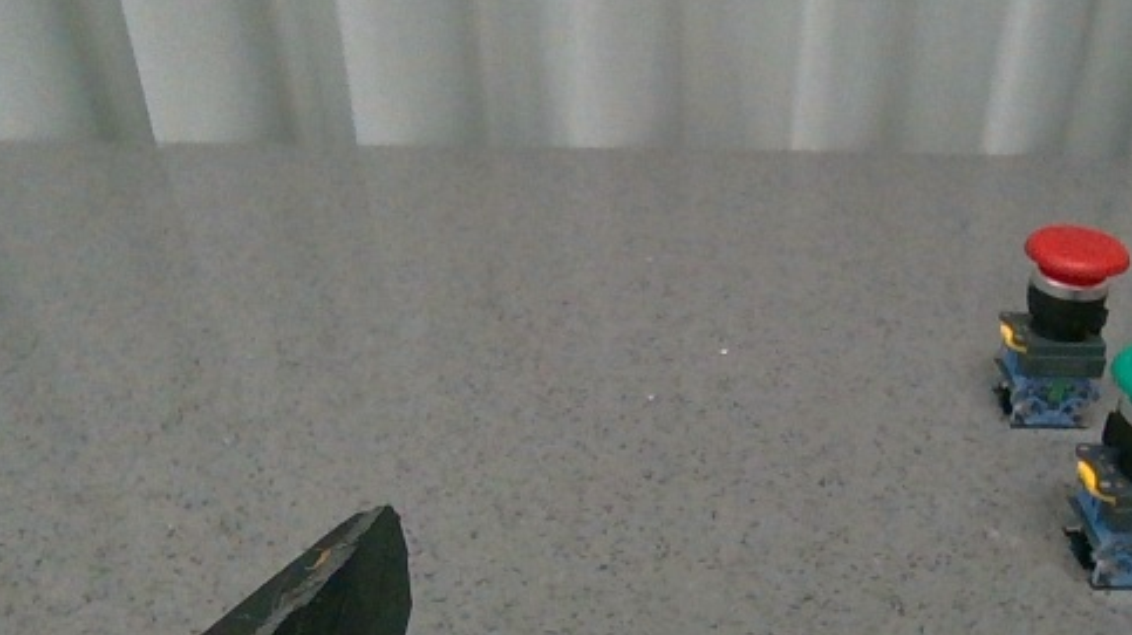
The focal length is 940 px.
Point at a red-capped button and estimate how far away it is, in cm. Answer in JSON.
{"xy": [1072, 254], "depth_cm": 35.0}
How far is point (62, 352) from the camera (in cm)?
42.7
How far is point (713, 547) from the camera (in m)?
0.32
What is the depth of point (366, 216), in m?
0.57
